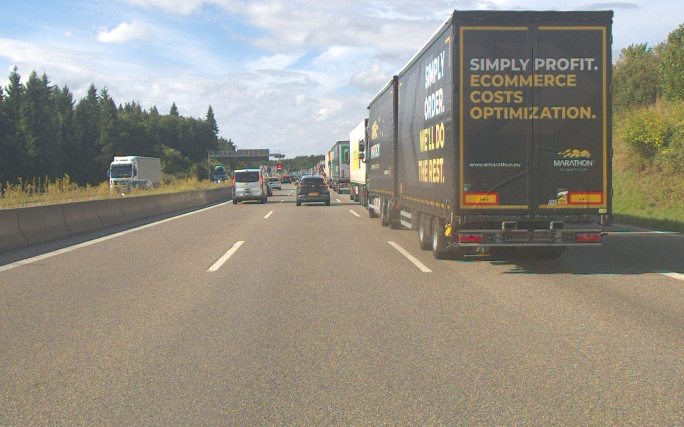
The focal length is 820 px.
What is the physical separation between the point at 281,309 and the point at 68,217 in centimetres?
1464

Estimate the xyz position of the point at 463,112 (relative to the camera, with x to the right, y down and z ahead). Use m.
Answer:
(1.92, -1.52, 12.93)

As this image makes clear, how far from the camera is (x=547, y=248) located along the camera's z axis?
15130mm

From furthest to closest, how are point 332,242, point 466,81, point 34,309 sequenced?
1. point 332,242
2. point 466,81
3. point 34,309

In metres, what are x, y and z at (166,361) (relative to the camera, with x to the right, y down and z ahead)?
(-1.49, 1.19, 7.01)

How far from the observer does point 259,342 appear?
7.78 meters

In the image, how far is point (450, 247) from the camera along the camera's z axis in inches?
592

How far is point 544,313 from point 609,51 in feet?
17.6

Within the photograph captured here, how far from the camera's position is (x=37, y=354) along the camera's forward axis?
7.24 metres

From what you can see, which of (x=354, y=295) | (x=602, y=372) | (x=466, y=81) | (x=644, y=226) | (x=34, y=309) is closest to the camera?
(x=602, y=372)

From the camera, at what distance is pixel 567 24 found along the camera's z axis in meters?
13.0

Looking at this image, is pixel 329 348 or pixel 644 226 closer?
pixel 329 348

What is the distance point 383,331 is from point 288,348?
1.28m

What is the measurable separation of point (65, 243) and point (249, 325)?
1227 centimetres

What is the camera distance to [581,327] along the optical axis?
28.2 ft

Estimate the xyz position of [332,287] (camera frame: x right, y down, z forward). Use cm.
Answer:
(-14, 98, 1156)

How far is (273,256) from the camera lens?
15805 mm

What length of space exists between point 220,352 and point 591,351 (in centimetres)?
329

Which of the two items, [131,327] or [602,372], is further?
[131,327]

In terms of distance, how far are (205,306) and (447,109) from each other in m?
5.38

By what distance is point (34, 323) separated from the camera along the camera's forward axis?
8.74m

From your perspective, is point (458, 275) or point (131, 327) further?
point (458, 275)

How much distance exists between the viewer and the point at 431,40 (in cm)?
1295
